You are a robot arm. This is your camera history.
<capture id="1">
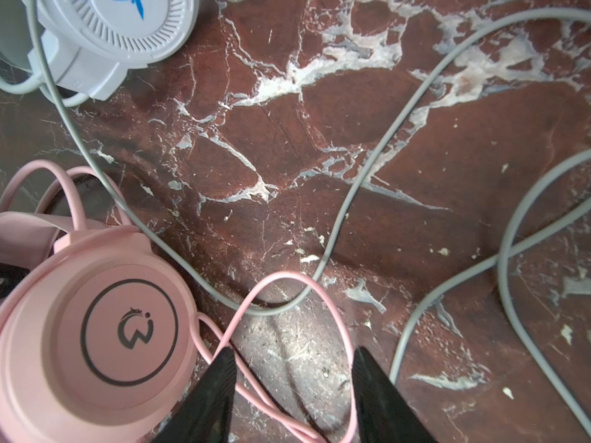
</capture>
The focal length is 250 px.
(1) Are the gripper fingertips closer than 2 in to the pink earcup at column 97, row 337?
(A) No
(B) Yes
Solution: A
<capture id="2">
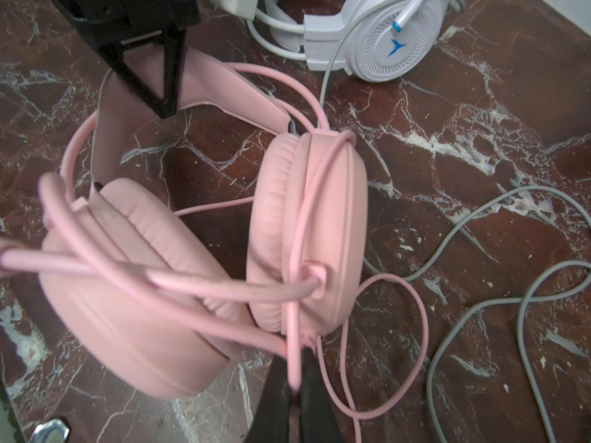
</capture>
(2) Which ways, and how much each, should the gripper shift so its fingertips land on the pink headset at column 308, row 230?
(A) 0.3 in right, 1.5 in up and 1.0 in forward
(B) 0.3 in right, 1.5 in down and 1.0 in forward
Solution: A
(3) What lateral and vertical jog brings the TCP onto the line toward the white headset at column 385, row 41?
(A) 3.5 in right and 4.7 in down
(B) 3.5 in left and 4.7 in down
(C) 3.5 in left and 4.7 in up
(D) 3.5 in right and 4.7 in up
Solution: D
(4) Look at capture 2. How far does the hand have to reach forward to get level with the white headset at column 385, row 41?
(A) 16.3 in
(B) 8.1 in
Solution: B
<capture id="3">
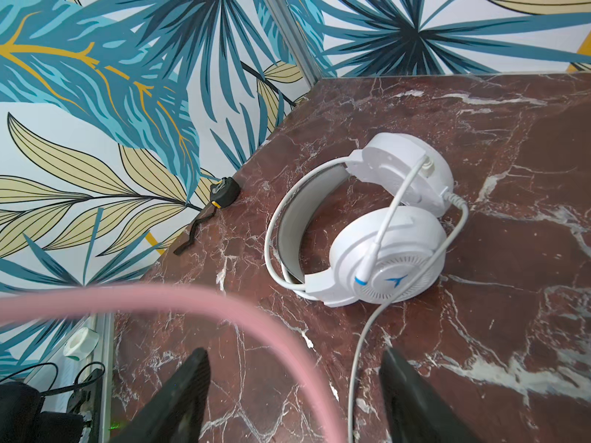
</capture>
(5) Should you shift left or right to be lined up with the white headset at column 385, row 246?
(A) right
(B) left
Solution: A
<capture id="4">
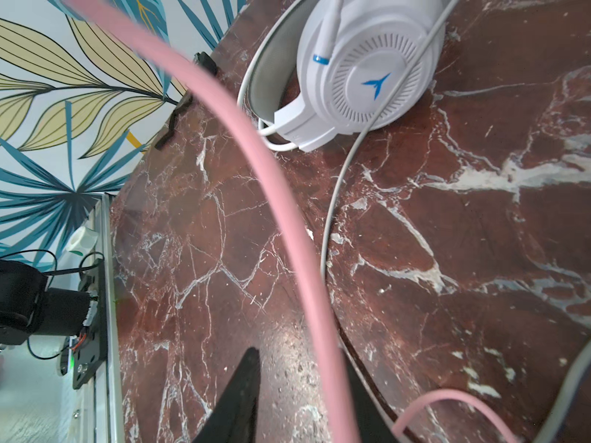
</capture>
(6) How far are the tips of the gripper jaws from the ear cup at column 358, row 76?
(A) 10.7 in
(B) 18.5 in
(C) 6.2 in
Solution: C
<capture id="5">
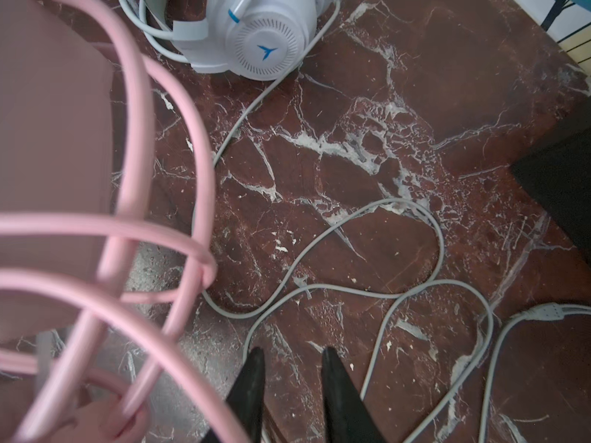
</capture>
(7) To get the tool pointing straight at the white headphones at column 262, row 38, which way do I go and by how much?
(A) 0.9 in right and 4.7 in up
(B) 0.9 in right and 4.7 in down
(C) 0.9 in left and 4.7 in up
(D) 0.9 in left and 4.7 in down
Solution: C
